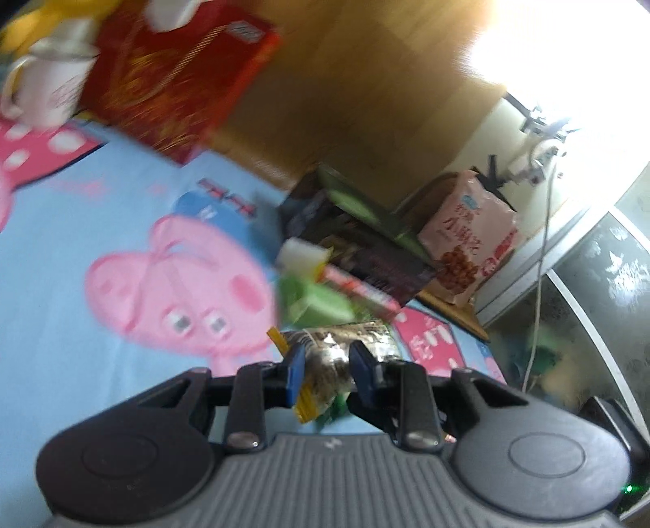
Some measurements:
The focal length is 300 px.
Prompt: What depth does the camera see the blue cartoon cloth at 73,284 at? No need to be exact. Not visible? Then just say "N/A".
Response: About 5 inches.

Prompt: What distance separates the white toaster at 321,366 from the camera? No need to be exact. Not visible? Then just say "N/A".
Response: N/A

